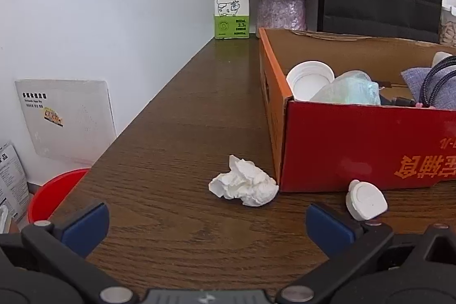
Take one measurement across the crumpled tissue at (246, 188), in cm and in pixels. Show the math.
Real span ≈ 3.4 cm
Endpoints: (226, 173), (267, 204)
Span in the image = √((267 − 226)² + (204 − 173)²) = 51 px
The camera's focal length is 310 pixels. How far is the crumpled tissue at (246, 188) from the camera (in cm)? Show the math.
Distance from the camera = focal length × real span / span in the image = 310 × 3.4 / 51 = 20.7 cm
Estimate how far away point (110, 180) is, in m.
0.233
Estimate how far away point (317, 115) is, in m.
0.176
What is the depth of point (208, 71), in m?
0.450
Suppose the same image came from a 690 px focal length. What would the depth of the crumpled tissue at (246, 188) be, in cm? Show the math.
Distance from the camera = focal length × real span / span in the image = 690 × 3.4 / 51 = 46.0 cm
